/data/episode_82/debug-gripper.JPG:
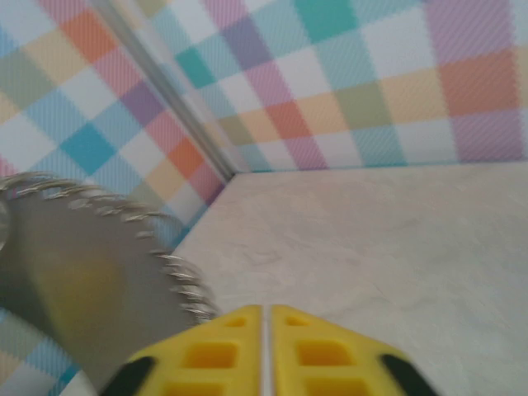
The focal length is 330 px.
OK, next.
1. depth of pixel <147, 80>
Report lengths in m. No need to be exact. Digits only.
0.80
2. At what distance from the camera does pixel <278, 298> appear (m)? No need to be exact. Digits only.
0.52
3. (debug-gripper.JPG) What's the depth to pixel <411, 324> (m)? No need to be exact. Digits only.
0.38
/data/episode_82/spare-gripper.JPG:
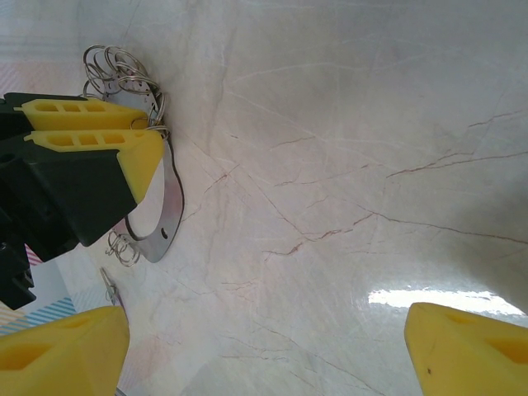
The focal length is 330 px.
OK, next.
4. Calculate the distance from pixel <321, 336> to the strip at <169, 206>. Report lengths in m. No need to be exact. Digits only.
0.13
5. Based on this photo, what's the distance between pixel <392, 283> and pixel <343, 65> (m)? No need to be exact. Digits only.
0.08
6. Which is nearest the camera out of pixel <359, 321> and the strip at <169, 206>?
pixel <359, 321>
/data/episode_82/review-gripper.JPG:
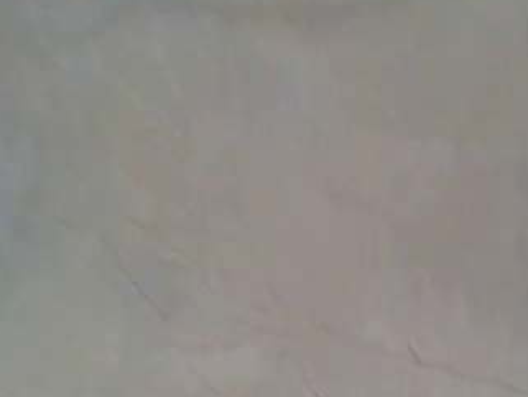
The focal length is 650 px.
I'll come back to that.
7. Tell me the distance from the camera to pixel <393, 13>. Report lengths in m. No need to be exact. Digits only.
0.27
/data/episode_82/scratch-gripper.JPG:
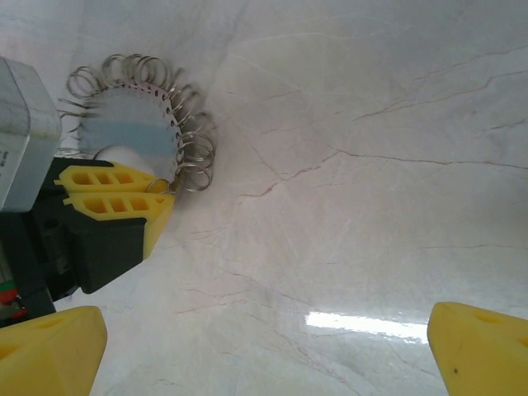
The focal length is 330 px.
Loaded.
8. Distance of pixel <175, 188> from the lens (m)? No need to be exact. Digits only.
0.23
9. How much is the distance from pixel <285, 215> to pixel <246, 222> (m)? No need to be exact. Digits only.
0.03
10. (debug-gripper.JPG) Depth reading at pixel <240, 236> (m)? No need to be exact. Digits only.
0.70
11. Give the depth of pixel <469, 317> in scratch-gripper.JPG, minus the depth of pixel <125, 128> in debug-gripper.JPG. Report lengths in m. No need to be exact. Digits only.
-0.69
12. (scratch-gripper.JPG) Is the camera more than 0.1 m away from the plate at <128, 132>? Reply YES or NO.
YES.
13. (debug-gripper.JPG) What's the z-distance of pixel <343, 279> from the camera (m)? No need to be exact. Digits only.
0.48
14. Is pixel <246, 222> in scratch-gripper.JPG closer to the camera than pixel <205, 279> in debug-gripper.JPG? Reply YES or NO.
YES.
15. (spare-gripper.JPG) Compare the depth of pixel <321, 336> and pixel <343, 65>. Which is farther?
pixel <321, 336>
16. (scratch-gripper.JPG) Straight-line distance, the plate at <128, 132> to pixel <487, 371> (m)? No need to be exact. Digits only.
0.26
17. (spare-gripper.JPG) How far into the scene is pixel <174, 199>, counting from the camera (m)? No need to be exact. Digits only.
0.22
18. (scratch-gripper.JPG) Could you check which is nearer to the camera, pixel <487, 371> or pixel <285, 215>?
pixel <487, 371>
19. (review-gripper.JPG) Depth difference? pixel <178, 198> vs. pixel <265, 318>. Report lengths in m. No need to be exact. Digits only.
0.04
